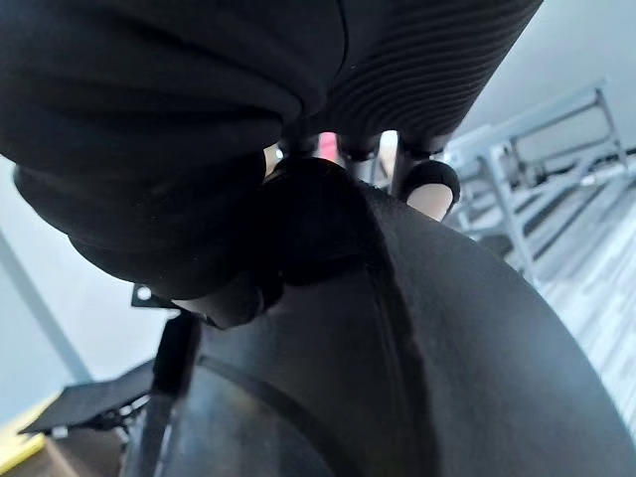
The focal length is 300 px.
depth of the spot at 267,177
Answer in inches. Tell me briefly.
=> The depth of the spot at 267,177 is 3.7 inches.
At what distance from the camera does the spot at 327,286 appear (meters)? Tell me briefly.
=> Relative to the camera, the spot at 327,286 sits at a depth of 0.075 meters.
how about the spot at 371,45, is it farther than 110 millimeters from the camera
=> No.
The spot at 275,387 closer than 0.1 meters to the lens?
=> Yes.
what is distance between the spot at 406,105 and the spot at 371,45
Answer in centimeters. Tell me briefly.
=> Measured point to point, the spot at 406,105 and the spot at 371,45 are 2.8 centimeters apart.
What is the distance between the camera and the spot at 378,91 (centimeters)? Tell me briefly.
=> In camera coordinates, the spot at 378,91 has a depth of 8.0 centimeters.
